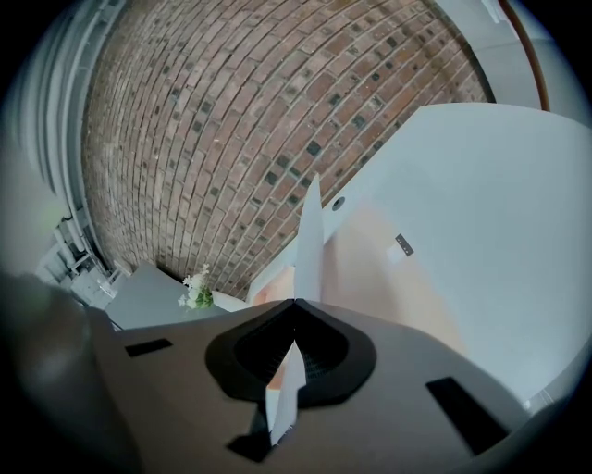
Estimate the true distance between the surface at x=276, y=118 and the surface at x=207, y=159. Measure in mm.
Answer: around 300 millimetres
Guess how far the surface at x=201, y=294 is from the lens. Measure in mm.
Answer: around 490 millimetres
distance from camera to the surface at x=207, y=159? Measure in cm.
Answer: around 45.1 centimetres
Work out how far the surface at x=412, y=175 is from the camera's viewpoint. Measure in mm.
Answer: around 241 millimetres
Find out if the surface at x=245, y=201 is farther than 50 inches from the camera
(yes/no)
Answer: no
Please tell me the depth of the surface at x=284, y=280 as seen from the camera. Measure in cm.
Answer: around 45.6 centimetres
